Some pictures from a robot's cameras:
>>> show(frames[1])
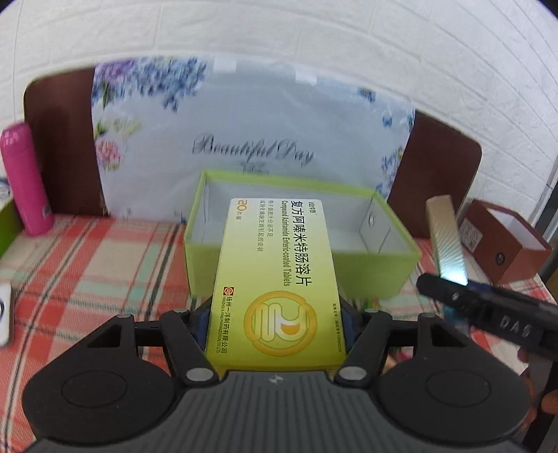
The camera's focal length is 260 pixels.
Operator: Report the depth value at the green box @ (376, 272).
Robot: 0.290 m
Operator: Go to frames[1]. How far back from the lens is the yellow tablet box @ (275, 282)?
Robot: 0.121 m
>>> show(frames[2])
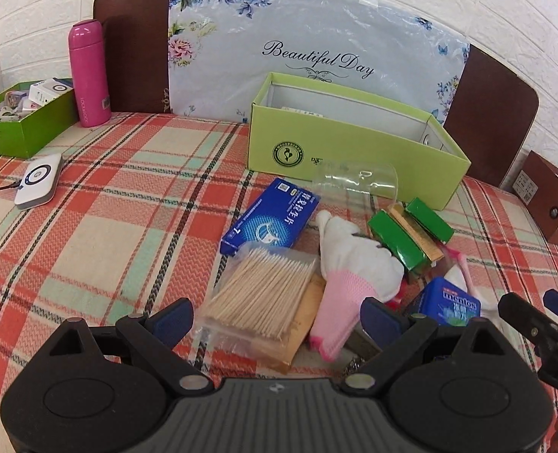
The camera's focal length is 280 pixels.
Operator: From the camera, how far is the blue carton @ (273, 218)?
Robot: 0.269 m
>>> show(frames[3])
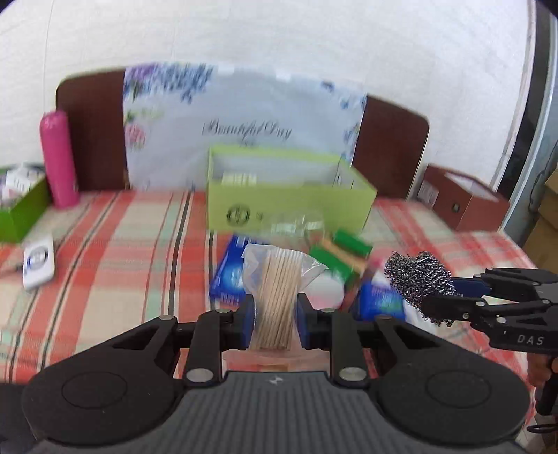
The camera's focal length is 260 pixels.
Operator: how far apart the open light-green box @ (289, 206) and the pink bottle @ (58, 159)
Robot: 0.440 m
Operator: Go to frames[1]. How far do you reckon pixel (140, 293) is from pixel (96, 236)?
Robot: 0.145 m
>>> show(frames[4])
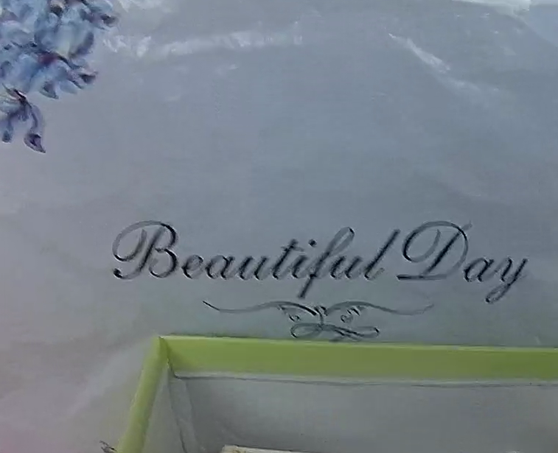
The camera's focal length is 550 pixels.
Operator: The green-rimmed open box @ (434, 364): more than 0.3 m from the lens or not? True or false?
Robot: false
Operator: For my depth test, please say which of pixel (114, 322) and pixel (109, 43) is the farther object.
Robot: pixel (114, 322)
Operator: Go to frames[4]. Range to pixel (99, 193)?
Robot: 0.211 m
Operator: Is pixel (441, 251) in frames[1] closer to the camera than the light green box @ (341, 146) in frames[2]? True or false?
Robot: true
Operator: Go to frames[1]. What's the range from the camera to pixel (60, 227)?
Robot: 0.331 m
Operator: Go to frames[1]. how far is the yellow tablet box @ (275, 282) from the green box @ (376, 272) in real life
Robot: 0.209 m
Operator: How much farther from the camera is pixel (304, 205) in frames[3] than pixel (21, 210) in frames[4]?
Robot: 0.186 m
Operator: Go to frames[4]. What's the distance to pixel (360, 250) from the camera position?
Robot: 0.215 m
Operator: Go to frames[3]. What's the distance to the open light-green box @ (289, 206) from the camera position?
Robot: 0.397 m
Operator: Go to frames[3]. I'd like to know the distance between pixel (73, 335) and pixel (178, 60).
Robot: 0.470 m
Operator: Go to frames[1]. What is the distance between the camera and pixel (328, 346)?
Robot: 0.102 m
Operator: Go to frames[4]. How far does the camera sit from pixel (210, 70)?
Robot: 0.191 m
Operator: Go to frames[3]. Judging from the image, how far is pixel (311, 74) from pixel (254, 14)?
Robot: 0.170 m
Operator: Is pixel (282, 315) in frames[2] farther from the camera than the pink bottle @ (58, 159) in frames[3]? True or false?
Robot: false
